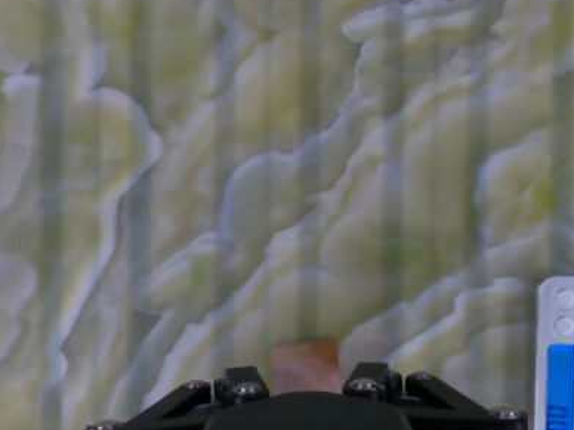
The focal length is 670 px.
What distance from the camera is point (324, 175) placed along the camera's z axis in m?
0.316

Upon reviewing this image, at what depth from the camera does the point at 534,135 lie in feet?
1.030

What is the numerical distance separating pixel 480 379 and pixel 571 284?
62mm

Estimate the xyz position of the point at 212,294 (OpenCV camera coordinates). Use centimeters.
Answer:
(-3.5, 3.8, 31.8)

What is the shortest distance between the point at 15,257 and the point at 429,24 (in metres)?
0.223

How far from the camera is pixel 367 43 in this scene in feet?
1.028

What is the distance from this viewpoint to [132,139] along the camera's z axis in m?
0.316

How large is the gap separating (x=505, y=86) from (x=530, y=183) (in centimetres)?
4.8

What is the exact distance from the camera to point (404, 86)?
31.4 cm

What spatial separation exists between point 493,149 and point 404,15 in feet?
0.250

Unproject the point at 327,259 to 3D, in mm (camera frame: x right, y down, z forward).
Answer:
(19, 21, 317)

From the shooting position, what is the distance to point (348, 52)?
314 mm

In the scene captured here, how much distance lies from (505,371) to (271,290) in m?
0.118

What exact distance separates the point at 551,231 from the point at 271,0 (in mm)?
172

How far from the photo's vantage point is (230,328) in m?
0.318

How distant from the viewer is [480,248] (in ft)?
1.036

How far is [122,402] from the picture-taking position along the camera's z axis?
0.319 meters

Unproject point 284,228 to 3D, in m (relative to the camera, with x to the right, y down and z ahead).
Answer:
(-0.001, 0.006, 0.317)
